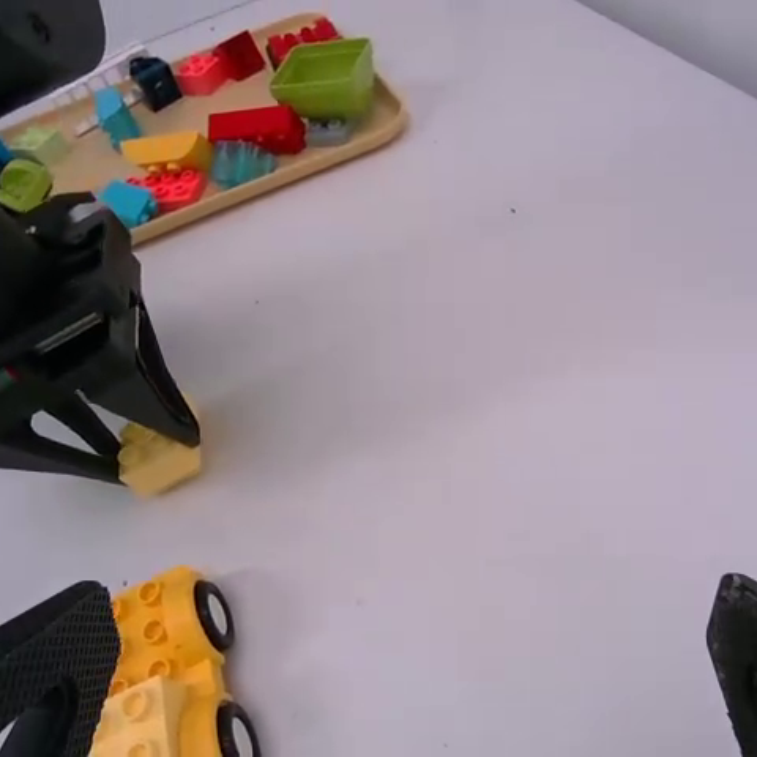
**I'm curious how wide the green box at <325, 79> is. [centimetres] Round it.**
around 8 cm

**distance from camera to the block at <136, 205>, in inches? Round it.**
around 16 in

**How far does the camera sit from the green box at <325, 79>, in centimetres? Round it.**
around 46 cm

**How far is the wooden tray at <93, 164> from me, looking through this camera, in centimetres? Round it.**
around 52 cm

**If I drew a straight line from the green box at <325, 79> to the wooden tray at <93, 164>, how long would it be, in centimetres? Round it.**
around 22 cm

